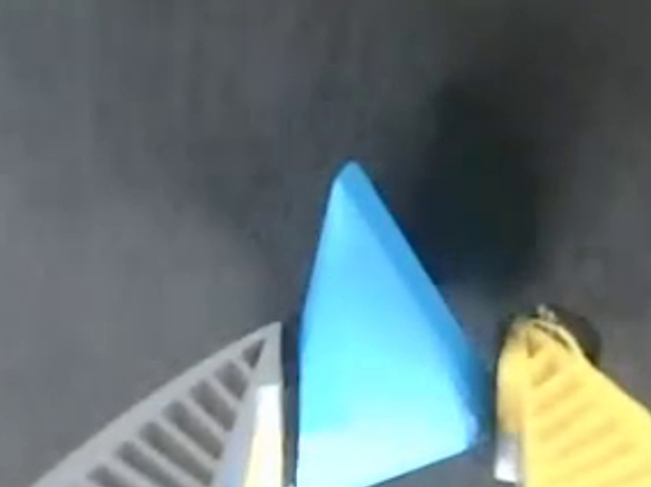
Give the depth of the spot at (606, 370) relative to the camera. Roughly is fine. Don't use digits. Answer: thirteen centimetres
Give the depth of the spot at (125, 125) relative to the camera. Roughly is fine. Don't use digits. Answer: thirteen centimetres
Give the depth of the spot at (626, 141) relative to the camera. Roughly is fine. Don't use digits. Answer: twelve centimetres
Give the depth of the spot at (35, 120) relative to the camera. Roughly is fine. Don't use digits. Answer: thirteen centimetres
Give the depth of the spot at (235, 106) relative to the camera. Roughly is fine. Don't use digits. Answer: thirteen centimetres
